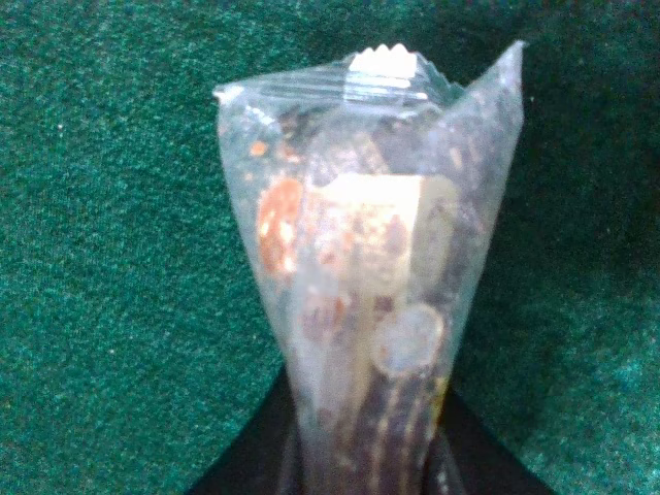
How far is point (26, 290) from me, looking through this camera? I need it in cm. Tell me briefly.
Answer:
From the viewpoint of this photo, point (26, 290) is 17 centimetres away.
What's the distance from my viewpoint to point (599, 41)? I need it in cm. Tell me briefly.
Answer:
Point (599, 41) sits 13 centimetres from the camera.
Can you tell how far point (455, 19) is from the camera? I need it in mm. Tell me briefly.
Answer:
Relative to the camera, point (455, 19) sits at a depth of 134 millimetres.
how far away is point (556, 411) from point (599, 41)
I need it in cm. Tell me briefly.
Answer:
In the real scene, point (599, 41) and point (556, 411) are separated by 9 centimetres, point to point.
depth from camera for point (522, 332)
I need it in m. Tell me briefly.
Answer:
From where the picture was taken, point (522, 332) is about 0.16 metres away.
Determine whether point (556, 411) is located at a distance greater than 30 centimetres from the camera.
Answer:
No.
